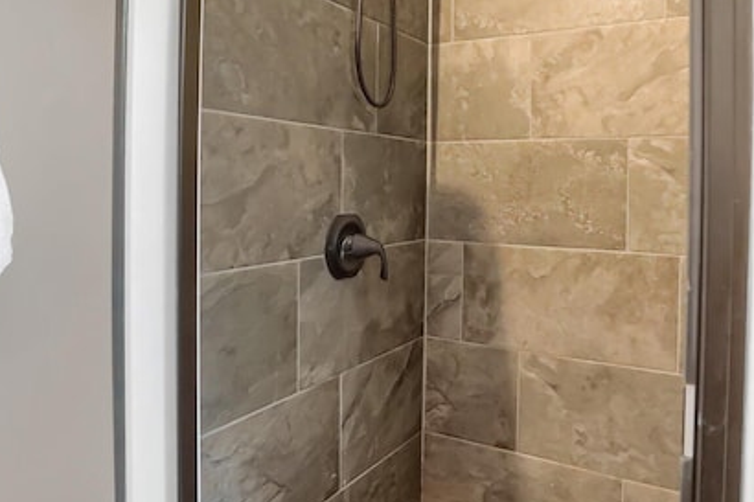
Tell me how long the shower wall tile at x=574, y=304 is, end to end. It comes to about 56 cm.
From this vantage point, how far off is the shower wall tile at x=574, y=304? Around 162 cm.
